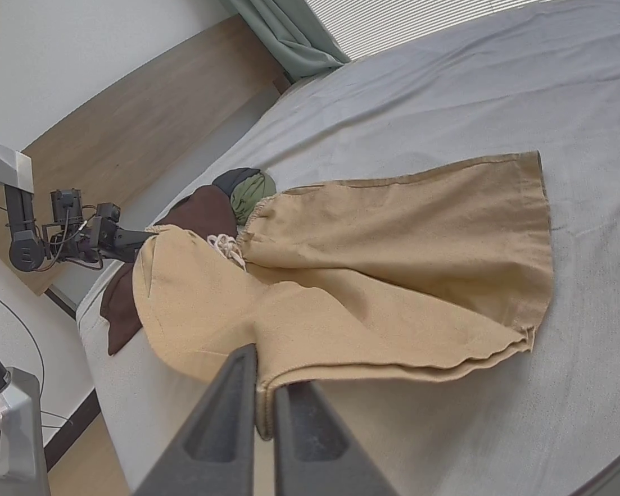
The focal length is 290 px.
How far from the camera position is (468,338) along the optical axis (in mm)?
185

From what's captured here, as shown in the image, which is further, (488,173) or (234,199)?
(234,199)

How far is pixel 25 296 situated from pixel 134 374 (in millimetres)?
747

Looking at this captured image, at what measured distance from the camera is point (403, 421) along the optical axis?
22.2 cm

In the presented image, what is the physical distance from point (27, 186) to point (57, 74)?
747 millimetres

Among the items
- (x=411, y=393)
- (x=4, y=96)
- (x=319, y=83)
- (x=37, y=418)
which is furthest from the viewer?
(x=319, y=83)

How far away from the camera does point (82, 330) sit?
0.657m

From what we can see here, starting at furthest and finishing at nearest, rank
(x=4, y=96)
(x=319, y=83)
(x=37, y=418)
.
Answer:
(x=319, y=83), (x=4, y=96), (x=37, y=418)

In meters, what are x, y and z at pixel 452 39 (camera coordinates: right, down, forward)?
(0.477, -0.624, 0.739)

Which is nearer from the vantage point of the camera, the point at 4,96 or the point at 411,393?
the point at 411,393

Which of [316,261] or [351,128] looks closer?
[316,261]

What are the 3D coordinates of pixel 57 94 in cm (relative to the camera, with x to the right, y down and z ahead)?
(-87.5, -51.1, 68.1)

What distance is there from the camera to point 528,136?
1.123ft

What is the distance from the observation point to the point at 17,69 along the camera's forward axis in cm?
55.4

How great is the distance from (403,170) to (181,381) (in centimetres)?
44.6

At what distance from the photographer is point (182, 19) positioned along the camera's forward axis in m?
0.957

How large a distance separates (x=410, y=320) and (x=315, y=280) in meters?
0.134

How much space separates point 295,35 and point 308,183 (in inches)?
39.22

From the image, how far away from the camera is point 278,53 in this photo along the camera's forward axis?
3.817 ft

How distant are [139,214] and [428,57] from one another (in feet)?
3.641

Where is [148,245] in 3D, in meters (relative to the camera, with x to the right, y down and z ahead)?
(-0.211, 0.002, 0.348)

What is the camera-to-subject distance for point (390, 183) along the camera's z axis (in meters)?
0.429

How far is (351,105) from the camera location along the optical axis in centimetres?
74.8
